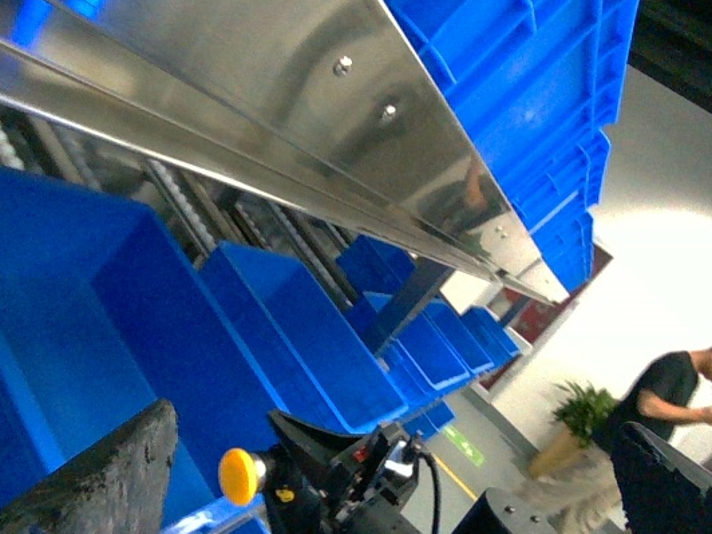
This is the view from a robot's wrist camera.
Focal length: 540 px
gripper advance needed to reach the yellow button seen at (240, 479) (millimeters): 176
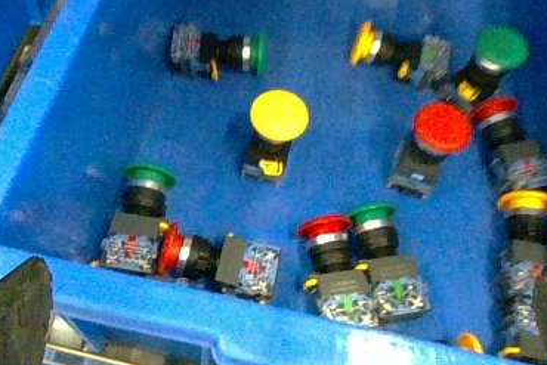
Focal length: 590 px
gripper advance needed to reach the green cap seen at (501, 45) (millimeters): 341
